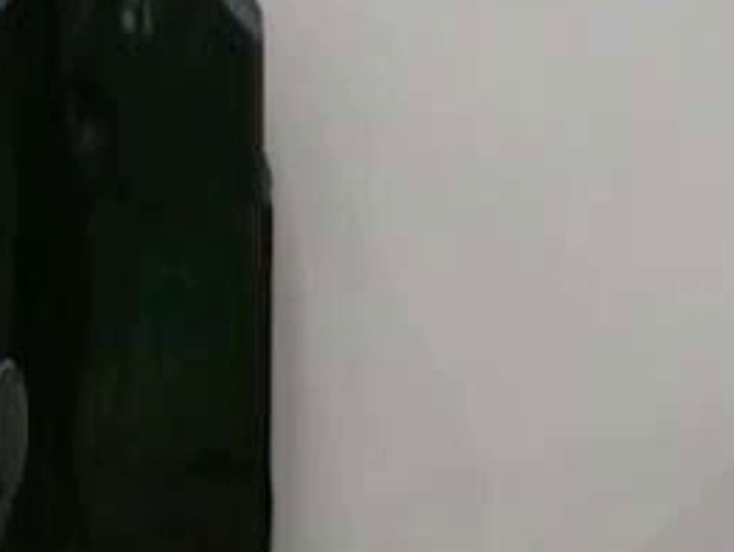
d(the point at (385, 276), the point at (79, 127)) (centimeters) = 16.7
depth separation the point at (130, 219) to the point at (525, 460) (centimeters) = 7.4
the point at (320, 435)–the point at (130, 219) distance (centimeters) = 14.2
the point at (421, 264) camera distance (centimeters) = 49.3
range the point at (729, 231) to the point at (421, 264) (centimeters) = 16.3
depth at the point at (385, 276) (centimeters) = 49.3
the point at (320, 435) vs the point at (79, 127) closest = point at (79, 127)
